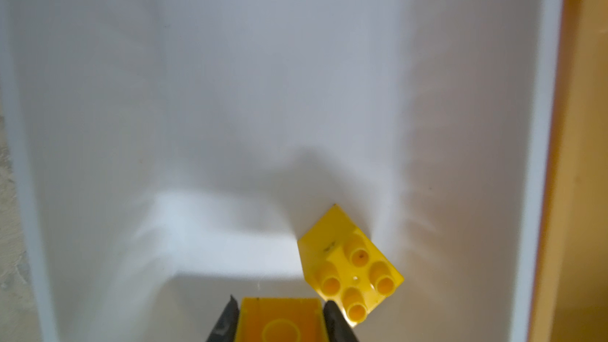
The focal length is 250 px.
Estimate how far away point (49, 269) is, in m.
0.082
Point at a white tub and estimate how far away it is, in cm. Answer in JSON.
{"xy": [209, 110], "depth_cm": 13.2}
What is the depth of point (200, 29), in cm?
12.6
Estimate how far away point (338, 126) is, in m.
0.133
